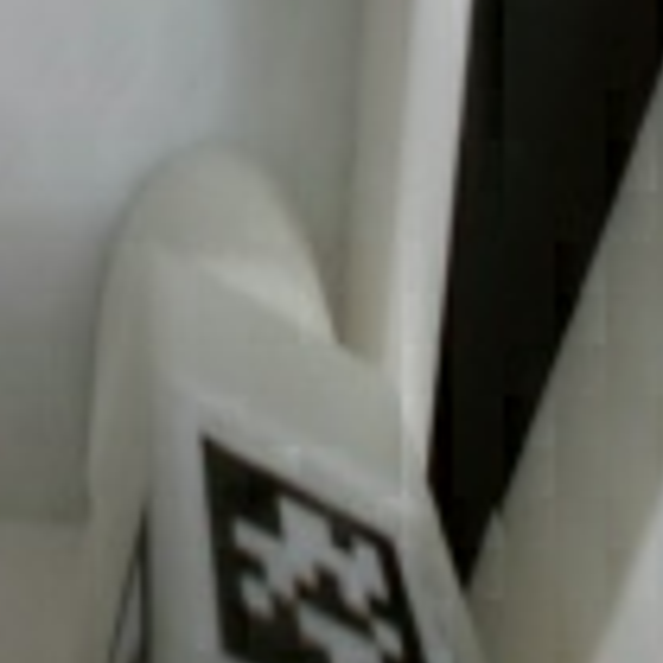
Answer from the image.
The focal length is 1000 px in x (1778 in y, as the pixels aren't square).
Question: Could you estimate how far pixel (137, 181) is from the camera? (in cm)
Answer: 14.2

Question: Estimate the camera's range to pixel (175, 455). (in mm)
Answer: 92

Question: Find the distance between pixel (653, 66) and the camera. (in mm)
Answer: 154

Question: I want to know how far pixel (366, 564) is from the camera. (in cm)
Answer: 9.6

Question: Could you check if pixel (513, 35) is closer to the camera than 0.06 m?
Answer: No

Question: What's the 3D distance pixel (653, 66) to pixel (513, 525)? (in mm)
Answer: 44

